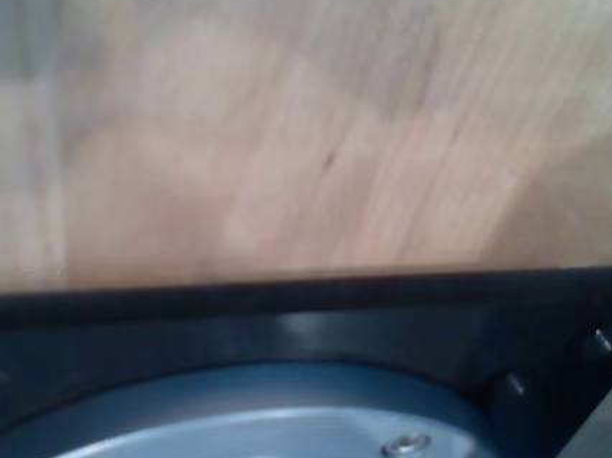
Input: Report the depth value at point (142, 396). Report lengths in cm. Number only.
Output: 13.0
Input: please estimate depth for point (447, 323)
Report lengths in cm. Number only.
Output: 14.4
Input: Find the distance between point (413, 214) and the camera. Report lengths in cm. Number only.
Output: 13.2
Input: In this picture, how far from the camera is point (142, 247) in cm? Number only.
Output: 12.4
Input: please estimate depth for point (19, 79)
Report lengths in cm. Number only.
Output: 9.8
